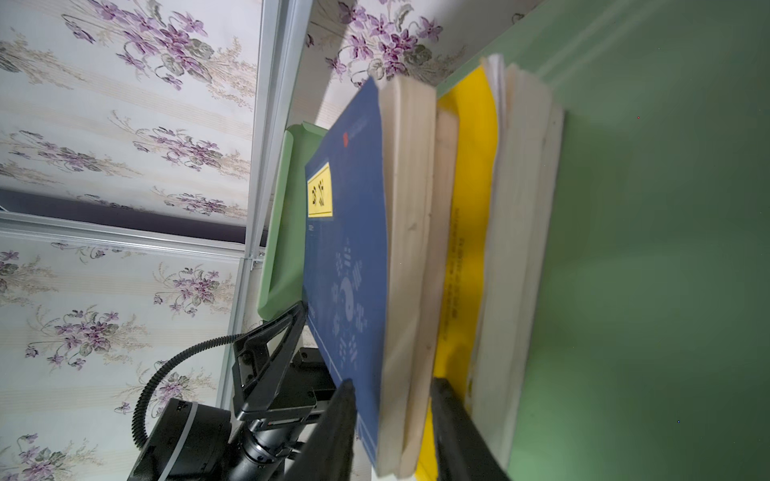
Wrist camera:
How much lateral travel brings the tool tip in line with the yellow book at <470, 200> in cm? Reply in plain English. The sideways correction needed to align the end effector with the yellow book at <470, 200> is 2.8 centimeters to the right.
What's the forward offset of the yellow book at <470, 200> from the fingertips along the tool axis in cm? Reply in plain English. The remaining forward travel before the fingers are even with the yellow book at <470, 200> is 2.7 centimeters.
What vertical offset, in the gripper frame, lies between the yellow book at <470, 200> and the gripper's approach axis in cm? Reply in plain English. According to the wrist camera, the yellow book at <470, 200> sits relative to the claw's center line at 5.7 centimeters up.
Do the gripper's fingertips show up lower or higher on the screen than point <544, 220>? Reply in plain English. The gripper's fingertips are lower in the image.
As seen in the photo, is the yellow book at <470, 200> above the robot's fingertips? Yes.
